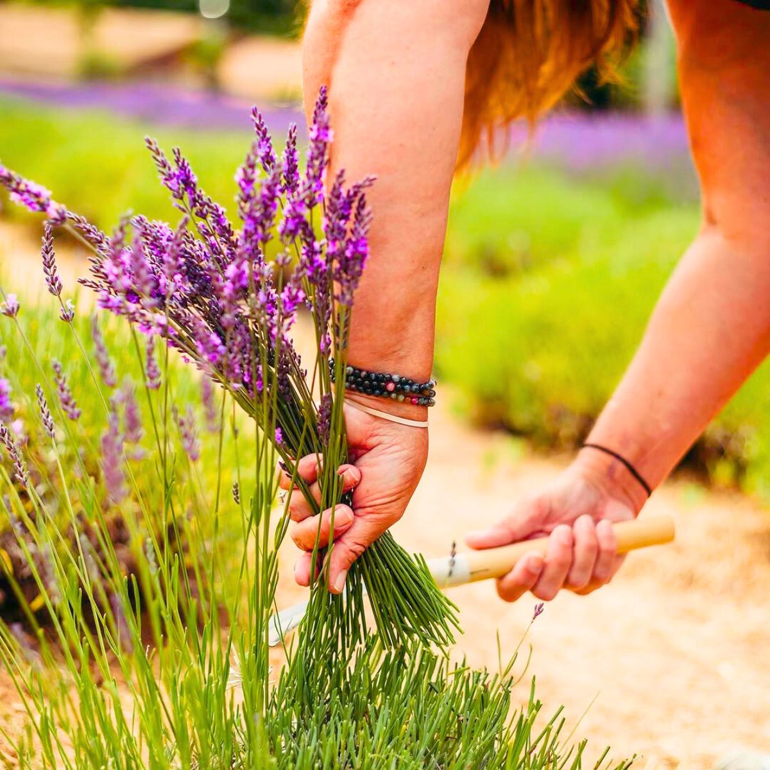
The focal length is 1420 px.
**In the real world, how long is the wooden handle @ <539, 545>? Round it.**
16 centimeters

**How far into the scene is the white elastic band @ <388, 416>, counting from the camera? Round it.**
87 centimeters

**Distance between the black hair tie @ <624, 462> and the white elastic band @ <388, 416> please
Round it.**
34 centimeters

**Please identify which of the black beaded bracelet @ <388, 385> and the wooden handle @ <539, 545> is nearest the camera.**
the black beaded bracelet

